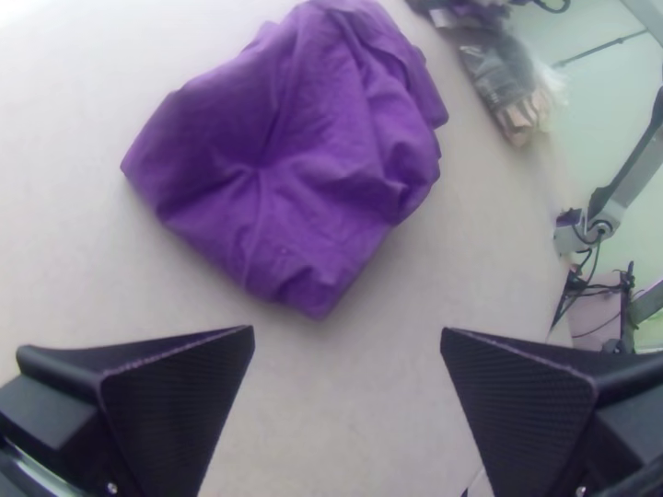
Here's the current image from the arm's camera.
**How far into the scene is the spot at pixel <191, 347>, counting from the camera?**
7.0 centimeters.

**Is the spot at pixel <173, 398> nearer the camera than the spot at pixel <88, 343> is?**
Yes.

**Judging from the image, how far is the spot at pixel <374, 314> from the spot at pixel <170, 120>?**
21.2 centimeters.

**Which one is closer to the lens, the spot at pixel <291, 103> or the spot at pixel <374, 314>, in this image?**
The spot at pixel <291, 103>.

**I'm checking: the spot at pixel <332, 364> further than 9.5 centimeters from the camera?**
Yes.

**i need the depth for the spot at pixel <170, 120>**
15.5 centimeters.

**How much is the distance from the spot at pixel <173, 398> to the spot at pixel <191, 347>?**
1.4 centimeters.

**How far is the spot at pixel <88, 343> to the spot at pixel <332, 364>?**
18.1 centimeters.

